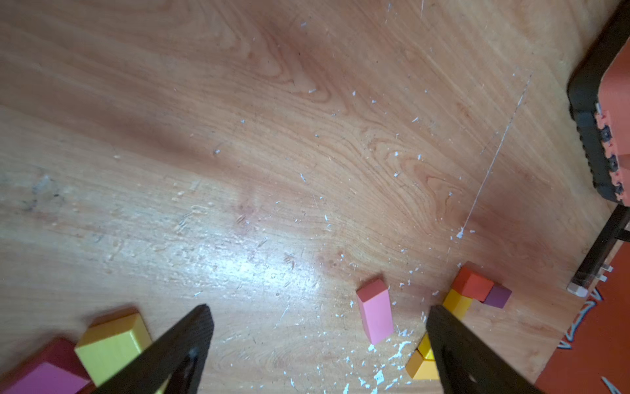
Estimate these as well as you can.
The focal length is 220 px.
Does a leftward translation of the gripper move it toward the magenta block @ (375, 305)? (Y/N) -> N.
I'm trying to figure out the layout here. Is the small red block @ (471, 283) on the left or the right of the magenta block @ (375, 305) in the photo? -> Right.
